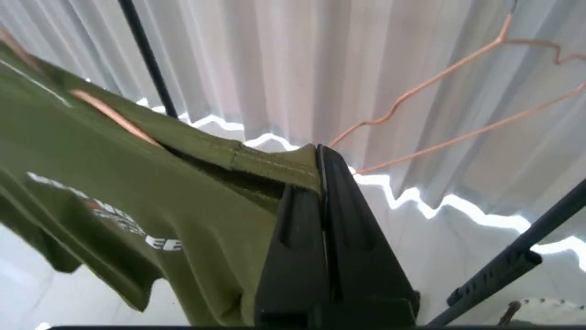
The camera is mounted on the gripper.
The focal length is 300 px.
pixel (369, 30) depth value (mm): 946
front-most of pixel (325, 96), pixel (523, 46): pixel (523, 46)
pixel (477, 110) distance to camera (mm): 930
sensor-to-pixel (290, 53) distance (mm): 1171
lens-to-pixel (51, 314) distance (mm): 1034
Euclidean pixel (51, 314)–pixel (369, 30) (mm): 1469
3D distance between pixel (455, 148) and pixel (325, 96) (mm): 534
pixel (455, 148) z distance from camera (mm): 1075
